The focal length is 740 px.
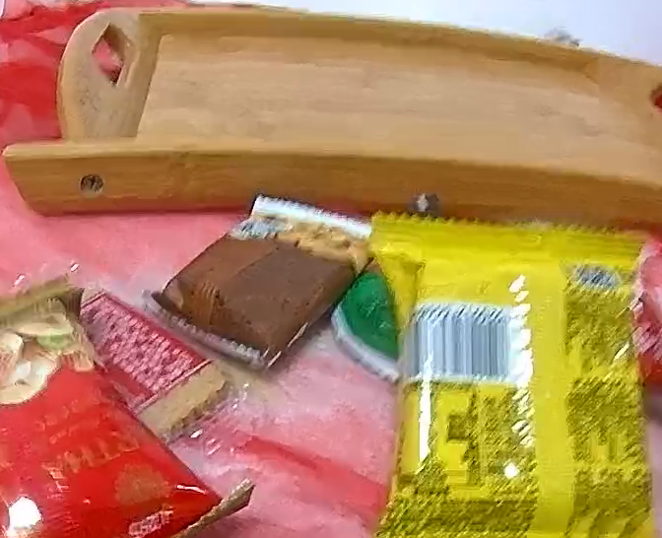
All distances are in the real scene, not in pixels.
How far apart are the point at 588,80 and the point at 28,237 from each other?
1.312 feet

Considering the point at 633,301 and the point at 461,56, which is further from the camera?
the point at 461,56

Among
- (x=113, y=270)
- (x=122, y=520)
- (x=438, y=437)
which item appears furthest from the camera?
(x=113, y=270)

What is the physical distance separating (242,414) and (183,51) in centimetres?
30.5

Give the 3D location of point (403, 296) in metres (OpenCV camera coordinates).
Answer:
(0.018, 0.006, 0.184)

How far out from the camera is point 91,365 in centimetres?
15.5

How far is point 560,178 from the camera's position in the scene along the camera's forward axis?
10.93 inches

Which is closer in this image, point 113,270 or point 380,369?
point 380,369

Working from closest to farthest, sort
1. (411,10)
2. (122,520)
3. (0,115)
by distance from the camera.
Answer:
(122,520), (0,115), (411,10)

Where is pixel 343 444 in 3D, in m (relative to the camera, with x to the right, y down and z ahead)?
(0.003, 0.044, 0.183)

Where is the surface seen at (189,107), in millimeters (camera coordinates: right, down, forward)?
(-65, -78, 342)

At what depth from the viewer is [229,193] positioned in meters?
0.26

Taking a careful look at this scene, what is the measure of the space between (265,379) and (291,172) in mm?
92

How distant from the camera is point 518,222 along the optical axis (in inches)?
11.26

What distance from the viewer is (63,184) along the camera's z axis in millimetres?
253

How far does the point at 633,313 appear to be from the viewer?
180 mm

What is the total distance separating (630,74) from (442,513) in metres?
0.41

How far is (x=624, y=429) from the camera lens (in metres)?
0.17

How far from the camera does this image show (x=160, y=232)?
0.26m

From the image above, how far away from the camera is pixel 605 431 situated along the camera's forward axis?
0.17m

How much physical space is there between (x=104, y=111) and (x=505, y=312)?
0.19 m

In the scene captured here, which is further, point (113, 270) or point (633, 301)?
point (113, 270)

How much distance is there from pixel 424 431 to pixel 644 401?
0.09m
